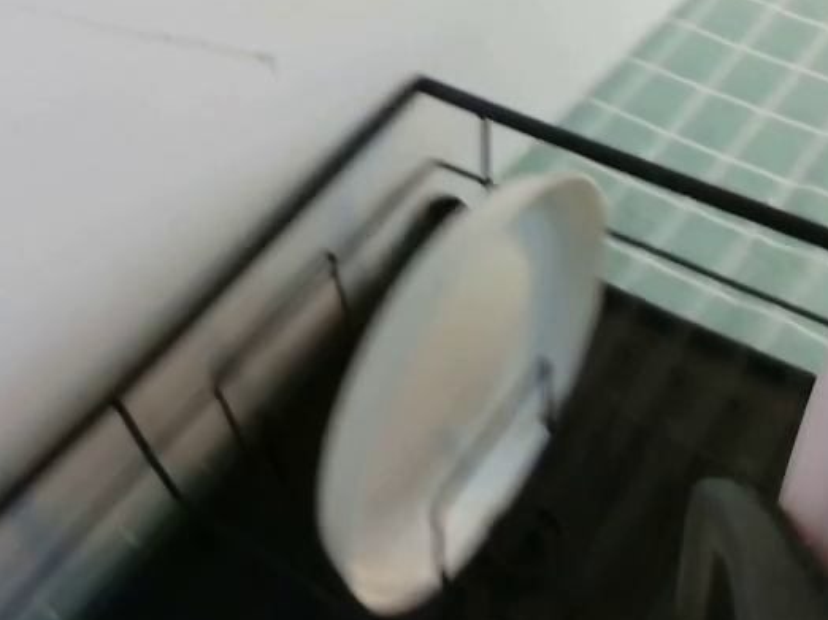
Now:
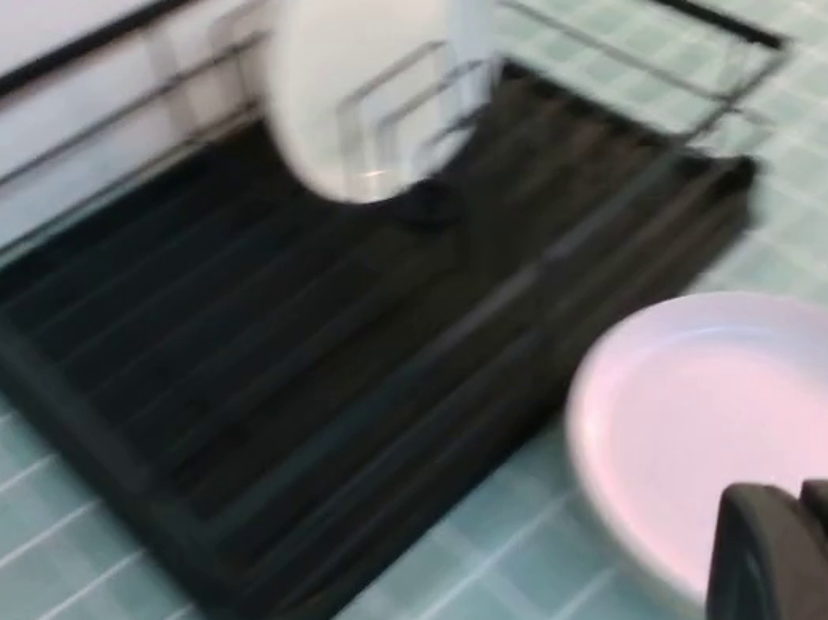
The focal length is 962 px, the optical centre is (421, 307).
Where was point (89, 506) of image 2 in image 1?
out of view
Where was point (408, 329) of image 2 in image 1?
out of view
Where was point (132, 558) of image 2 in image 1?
out of view
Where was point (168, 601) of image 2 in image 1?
out of view
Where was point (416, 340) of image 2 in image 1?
out of view
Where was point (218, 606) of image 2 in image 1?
out of view
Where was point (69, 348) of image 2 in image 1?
out of view
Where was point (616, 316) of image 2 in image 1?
out of view
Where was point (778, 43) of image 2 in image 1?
out of view
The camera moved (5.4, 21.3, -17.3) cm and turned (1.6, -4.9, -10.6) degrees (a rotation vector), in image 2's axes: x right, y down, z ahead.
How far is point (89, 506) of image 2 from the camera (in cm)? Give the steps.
In image 1: out of view, so can't triangulate
Depth by eye ≈ 51.6 cm
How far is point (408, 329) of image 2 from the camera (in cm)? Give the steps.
In image 1: out of view, so can't triangulate
Depth by eye ≈ 55.0 cm
